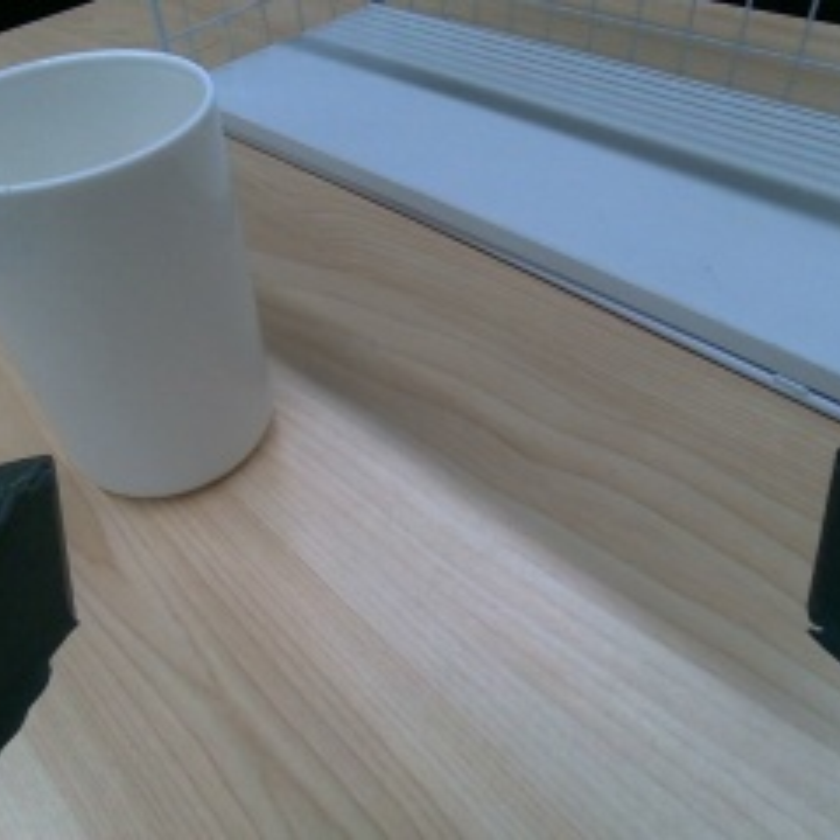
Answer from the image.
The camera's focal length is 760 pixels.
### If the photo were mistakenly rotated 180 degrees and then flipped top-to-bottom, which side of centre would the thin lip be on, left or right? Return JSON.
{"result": "right"}

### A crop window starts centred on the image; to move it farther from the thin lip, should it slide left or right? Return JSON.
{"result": "right"}

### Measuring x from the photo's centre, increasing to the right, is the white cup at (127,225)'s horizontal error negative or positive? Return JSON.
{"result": "negative"}

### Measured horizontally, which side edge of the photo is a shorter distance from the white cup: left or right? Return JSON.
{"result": "left"}

